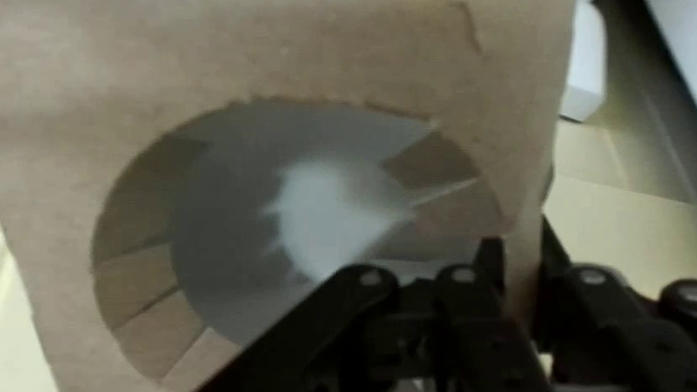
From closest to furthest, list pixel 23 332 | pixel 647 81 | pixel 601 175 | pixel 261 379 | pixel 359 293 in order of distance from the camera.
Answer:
pixel 261 379, pixel 359 293, pixel 23 332, pixel 601 175, pixel 647 81

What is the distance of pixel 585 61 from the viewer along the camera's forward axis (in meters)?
0.491

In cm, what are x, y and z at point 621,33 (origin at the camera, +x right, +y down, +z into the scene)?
(27.6, -16.5, 60.2)

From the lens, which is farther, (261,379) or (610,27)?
(610,27)

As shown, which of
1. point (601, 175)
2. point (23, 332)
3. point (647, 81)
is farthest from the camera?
point (647, 81)

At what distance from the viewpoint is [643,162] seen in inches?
20.37

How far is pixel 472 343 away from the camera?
0.318 ft

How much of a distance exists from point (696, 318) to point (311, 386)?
0.236 ft

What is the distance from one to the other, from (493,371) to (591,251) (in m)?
0.349

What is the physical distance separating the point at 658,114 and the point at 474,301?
53.4cm

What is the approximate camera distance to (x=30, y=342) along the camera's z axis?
0.875ft

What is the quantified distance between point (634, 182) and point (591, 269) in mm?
415

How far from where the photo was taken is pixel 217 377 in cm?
9.7

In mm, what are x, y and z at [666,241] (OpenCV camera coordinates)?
(237, 34, 443)

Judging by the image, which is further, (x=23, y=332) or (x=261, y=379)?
(x=23, y=332)

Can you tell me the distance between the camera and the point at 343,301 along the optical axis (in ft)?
0.385

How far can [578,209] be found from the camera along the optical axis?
1.398 feet

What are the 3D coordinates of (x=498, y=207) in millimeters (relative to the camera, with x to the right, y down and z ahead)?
(38, 3, 154)

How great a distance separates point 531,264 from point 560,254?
0.010 metres

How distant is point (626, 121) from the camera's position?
1.779 feet

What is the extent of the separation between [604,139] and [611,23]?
0.528ft

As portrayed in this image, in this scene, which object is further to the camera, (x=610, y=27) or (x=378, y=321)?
(x=610, y=27)

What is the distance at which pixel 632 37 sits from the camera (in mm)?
602
